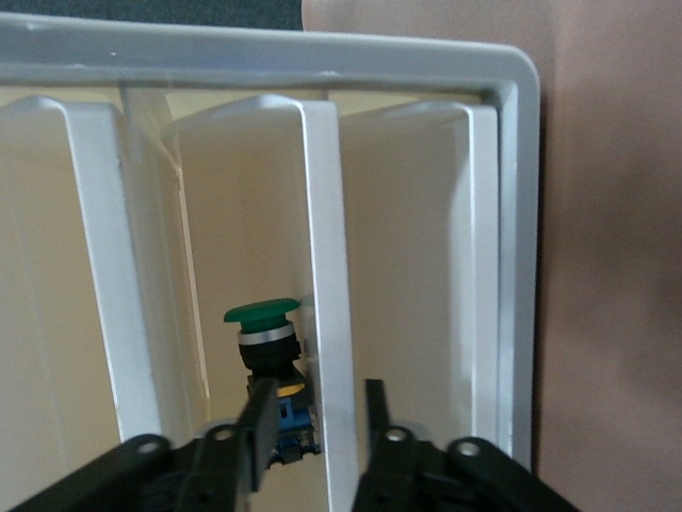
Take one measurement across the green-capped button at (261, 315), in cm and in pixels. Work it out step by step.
Real size ≈ 1.7 cm
Endpoints: (259, 301), (265, 331)
Apparent size = √((265 − 259)² + (331 − 301)²) = 31 px
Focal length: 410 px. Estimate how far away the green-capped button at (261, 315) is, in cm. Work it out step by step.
Depth = focal length × real size ÷ apparent size = 410 × 1.7 ÷ 31 = 22.5 cm
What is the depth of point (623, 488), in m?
0.14
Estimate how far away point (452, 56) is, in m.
0.14
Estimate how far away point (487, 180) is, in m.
0.16
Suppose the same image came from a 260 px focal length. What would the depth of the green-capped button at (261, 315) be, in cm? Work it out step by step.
Depth = focal length × real size ÷ apparent size = 260 × 1.7 ÷ 31 = 14.3 cm
